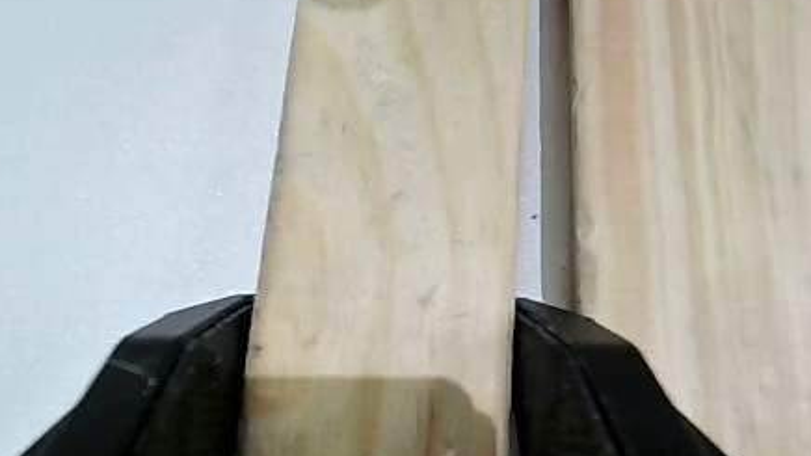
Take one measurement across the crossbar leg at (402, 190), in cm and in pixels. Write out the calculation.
Real size ≈ 4.0 cm
Edges: (274, 180), (517, 200)
Size in the image = √((517 − 274)² + (200 − 180)²) = 244 px
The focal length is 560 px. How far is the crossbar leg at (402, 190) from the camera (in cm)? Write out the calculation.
Depth = focal length × real size ÷ size in the image = 560 × 4.0 ÷ 244 = 9.2 cm
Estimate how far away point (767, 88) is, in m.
0.105
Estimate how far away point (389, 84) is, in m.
0.095
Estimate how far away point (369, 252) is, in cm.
8.7
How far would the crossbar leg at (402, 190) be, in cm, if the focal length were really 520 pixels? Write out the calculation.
Depth = focal length × real size ÷ size in the image = 520 × 4.0 ÷ 244 = 8.5 cm
